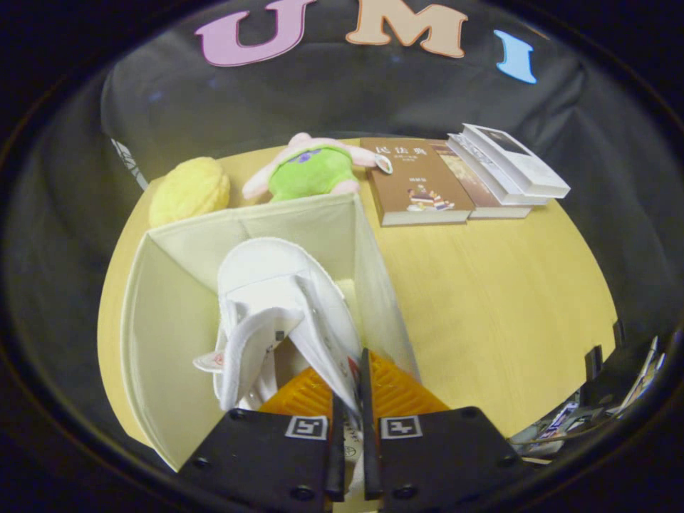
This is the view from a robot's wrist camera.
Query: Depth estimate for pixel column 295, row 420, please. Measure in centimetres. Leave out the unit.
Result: 6.5
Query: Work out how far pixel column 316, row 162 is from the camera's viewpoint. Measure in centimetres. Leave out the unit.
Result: 30.8
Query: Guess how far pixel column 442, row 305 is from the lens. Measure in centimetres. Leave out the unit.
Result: 30.0
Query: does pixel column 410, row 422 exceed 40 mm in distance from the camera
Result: yes
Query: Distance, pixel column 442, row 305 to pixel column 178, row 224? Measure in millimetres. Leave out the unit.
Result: 335
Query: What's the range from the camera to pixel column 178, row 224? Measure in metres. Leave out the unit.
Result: 0.171
